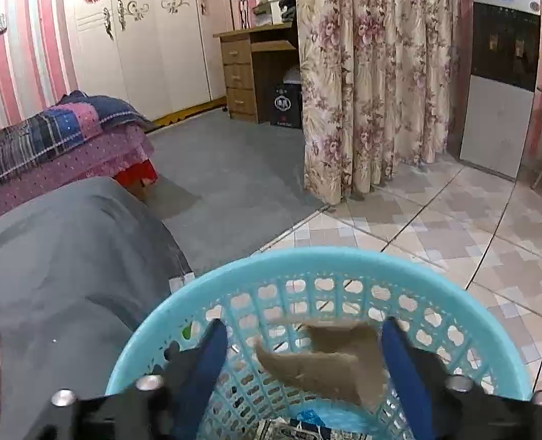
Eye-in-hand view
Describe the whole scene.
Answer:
A light blue perforated basket fills the lower part of the view, with a brown item and some other things inside and dark gripper fingers in front of it. Behind it is a room with grey flooring and pale tiles, where a bed, white cupboards and a wooden desk stand. A floral curtain hangs near the tiled area.
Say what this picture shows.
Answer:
It shows a view from above a gripper looking into a plastic basket, with a furnished room in the background.
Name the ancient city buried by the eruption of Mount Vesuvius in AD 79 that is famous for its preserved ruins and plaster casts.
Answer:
Pompeii
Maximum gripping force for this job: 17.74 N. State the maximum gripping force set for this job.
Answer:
17.74 N
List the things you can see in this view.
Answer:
A plastic basket with a few items in it, a dark grey covered surface, a bed with a patterned cover, white cupboard doors, a wooden desk with drawers, a floral curtain and a tiled floor.
What depth would a depth sensor at the camera report for the turquoise basket seen at (403, 272), in centimeters? Number only.
Answer:
21.3
